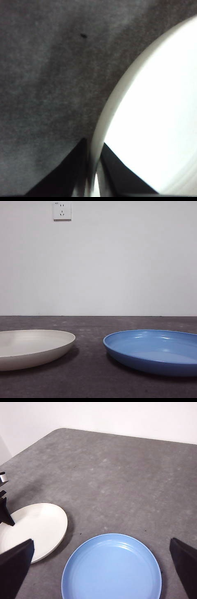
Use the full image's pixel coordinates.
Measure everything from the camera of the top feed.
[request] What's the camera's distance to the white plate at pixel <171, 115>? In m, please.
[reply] 0.161 meters, roughly.
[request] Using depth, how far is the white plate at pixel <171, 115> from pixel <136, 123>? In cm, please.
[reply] Around 4.0 centimeters.
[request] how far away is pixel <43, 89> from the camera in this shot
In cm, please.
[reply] Close to 10.1 centimeters.
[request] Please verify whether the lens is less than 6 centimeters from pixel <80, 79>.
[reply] no
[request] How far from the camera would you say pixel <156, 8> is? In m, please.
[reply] Roughly 0.118 meters.
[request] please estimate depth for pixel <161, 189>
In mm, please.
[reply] The camera is 201 millimeters from pixel <161, 189>.
